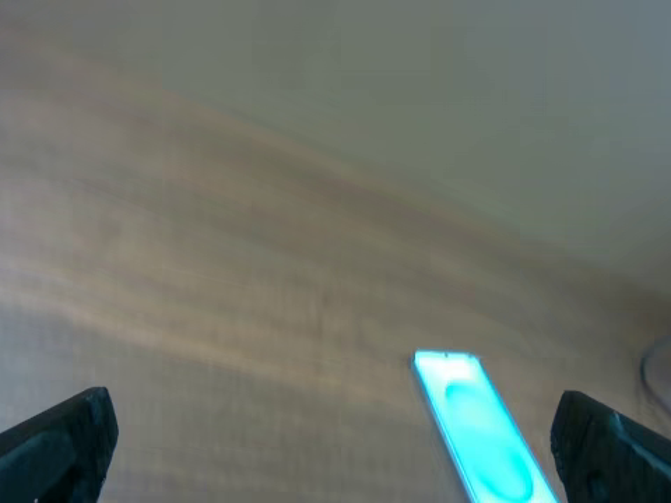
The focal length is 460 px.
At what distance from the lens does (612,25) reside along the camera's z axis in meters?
0.516

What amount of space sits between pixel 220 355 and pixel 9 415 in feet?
0.364

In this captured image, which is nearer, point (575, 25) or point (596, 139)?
point (575, 25)

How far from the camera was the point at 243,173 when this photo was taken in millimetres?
478

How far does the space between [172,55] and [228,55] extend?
6.6cm

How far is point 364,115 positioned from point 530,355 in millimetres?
345

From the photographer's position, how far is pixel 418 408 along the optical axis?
0.326m

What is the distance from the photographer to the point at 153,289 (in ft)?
1.006

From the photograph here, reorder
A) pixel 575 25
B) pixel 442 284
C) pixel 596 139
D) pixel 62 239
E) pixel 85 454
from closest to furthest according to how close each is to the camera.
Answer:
pixel 85 454
pixel 62 239
pixel 442 284
pixel 575 25
pixel 596 139

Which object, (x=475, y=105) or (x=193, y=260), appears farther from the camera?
(x=475, y=105)

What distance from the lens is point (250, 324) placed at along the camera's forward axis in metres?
0.320

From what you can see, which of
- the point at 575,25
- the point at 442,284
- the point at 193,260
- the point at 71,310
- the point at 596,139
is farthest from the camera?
the point at 596,139

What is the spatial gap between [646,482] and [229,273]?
0.312 metres

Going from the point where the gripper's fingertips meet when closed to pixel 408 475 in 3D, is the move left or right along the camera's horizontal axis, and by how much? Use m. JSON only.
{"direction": "right", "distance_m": 0.045}

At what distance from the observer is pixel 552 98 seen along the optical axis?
0.566 meters

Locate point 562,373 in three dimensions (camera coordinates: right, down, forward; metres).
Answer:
(0.226, 0.122, 0.444)

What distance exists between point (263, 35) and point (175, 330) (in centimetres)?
38.0

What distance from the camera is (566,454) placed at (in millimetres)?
90

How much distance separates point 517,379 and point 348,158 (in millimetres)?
351

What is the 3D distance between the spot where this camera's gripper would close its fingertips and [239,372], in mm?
204

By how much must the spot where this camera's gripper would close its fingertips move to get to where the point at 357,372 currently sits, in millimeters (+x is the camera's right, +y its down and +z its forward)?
(15, 54, 234)

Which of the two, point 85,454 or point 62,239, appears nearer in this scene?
point 85,454

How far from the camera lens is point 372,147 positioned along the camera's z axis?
605 mm

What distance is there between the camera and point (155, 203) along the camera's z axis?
0.378m

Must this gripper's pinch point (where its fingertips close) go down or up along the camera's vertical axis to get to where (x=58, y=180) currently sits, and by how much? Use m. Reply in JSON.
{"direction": "up", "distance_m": 0.088}

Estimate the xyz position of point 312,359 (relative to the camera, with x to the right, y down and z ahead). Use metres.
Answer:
(-0.016, 0.076, 0.319)

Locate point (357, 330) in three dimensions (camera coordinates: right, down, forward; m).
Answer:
(0.018, 0.063, 0.365)
